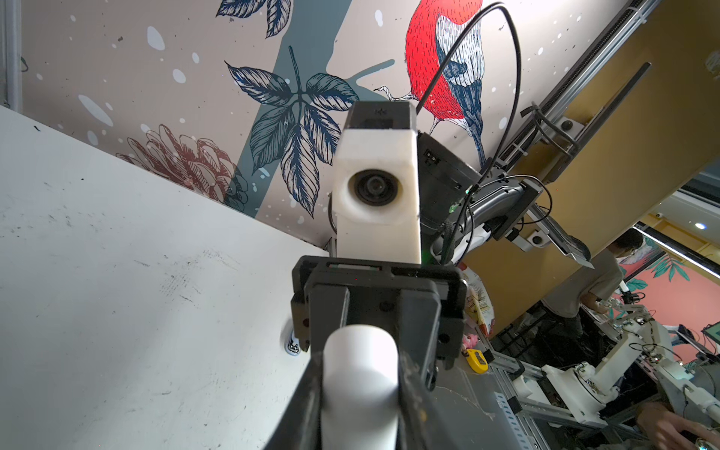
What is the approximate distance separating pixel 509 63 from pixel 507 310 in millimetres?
1010

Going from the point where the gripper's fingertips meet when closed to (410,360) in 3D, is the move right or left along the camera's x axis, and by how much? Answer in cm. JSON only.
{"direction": "right", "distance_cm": 1.9}

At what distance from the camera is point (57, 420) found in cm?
24.2

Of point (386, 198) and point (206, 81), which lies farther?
point (206, 81)

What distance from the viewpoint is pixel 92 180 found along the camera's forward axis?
17.64 inches

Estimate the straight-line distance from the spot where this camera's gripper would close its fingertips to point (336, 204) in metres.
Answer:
0.060

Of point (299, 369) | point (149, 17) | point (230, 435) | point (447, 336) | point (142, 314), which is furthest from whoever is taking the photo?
point (149, 17)

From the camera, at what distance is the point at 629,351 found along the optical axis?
750mm

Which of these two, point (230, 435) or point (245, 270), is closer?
point (230, 435)

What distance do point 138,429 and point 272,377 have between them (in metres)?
0.154

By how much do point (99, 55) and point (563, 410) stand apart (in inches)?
54.14

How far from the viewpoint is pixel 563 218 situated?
3.041 feet

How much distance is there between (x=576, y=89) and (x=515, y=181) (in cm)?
43.5

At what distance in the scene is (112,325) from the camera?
1.040 feet

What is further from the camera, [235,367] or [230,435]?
[235,367]

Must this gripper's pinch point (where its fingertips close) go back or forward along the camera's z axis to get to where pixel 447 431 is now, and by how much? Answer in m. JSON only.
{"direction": "back", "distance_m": 0.033}

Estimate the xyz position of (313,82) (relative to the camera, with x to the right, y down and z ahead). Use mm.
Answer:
(-93, -265, 525)

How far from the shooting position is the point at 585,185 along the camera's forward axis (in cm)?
86.1

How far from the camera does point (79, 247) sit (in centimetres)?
36.0

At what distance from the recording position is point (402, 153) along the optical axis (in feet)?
0.302

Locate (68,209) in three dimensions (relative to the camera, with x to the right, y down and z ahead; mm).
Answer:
(-447, -13, 389)

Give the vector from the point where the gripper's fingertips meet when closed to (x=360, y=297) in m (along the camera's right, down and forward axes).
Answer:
(0.002, -0.013, 0.038)

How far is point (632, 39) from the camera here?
59.8 centimetres

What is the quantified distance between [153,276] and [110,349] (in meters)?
0.109

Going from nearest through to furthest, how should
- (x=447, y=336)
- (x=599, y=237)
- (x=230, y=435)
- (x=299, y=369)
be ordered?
(x=447, y=336) → (x=230, y=435) → (x=299, y=369) → (x=599, y=237)

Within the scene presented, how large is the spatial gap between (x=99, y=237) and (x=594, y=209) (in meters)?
1.351

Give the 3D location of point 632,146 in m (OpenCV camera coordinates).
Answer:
(0.858, -0.213, 0.790)
